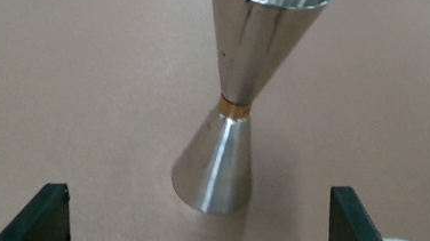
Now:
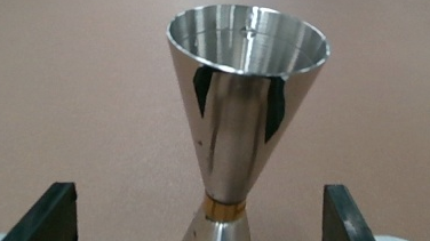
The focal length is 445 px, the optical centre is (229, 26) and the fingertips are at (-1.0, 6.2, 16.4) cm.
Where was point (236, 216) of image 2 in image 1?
[242, 116]
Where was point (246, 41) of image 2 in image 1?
out of view
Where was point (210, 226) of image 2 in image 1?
[222, 121]
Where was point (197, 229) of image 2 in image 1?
[211, 123]
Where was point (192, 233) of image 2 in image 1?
[207, 126]
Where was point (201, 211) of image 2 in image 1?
[216, 110]
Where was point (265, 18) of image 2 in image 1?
out of view
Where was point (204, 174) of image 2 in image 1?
[223, 80]
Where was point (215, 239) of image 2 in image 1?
[224, 130]
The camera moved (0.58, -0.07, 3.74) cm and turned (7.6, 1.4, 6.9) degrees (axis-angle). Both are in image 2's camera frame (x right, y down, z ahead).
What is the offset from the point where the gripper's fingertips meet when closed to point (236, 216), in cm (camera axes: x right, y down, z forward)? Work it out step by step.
In image 1: (242, 116)
Lens distortion: small
Corrected for the turn = (242, 116) rotated by (-7.6, -1.4, -6.9) degrees = (246, 178)
Parallax in y = 178 - 216 = -38 px
Pixels from centre = 178 - 26 = 152 px
Depth = (focal length · move down - pixels from centre · move ahead) / parallax = (445 · (-0.07) - 152 · 3.74) / (-38) = (-31.15 - 568.48) / (-38) = -599.63 / (-38) = 15.8 cm
Right of the camera = (x - centre x) · depth / focal length = (236 - 229) · 15.8 / 445 = 0.2 cm
Down from the camera = (y - centre y) · depth / focal length = (216 - 26) · 15.8 / 445 = 6.7 cm
Offset = (right, down, depth) - fingertips = (0.2, 6.7, 15.8) - (-1.0, 6.2, 16.4) = (1.2, 0.5, -0.6) cm
Between the fingers? yes
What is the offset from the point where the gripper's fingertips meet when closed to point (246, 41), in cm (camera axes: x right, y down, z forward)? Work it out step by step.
In image 1: out of view, so can't triangulate
Estimated depth ≈ 14.5 cm
Right of the camera = (x - centre x) · depth / focal length = (246 - 229) · 14.5 / 445 = 0.6 cm
Down from the camera = (y - centre y) · depth / focal length = (41 - 26) · 14.5 / 445 = 0.5 cm
Offset = (right, down, depth) - fingertips = (0.6, 0.5, 14.5) - (-1.0, 6.2, 16.4) = (1.6, -5.7, -1.9) cm
Between the fingers? no
